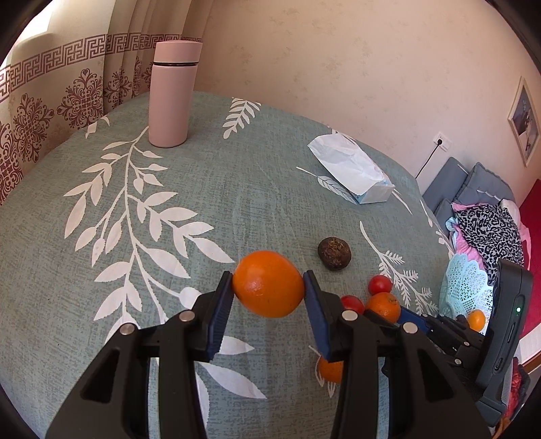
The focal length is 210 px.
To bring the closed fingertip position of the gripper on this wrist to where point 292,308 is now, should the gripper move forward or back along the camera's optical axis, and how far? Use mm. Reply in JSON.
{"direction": "back", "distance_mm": 20}

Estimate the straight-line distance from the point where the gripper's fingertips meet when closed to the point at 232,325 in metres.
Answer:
0.056

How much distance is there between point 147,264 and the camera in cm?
15.6

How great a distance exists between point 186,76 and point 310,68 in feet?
2.734

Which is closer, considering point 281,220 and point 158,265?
point 158,265

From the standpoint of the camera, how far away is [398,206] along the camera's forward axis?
0.367 meters

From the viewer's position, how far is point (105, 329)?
4.20 inches

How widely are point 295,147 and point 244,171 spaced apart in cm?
14.7

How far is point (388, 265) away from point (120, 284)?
306mm

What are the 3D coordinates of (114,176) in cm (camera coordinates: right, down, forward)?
(-18.5, -5.7, 19.6)

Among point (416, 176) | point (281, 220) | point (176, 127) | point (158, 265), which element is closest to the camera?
point (158, 265)

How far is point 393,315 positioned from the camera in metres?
0.163

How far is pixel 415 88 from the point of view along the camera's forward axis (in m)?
0.748

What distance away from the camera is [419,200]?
0.432 m

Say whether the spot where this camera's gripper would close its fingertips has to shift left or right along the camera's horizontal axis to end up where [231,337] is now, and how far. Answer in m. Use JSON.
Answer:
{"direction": "left", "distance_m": 0.027}

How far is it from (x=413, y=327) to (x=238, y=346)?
0.404 ft

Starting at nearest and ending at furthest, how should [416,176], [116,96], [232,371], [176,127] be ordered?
[232,371] < [176,127] < [116,96] < [416,176]

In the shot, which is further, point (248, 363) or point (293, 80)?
point (293, 80)

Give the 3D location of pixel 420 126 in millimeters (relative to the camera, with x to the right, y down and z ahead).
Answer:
(928, -589, 913)

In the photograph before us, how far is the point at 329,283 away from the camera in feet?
0.668

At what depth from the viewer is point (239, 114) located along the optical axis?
37.9 centimetres

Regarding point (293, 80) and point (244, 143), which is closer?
point (244, 143)

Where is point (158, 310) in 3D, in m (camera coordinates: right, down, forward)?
(-0.085, 0.068, 0.135)

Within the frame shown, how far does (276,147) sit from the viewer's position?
1.167 feet

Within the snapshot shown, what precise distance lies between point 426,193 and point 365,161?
1.432 meters

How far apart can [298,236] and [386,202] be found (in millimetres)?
240

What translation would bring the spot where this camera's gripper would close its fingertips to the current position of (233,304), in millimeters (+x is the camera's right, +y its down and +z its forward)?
(-28, 32, 30)
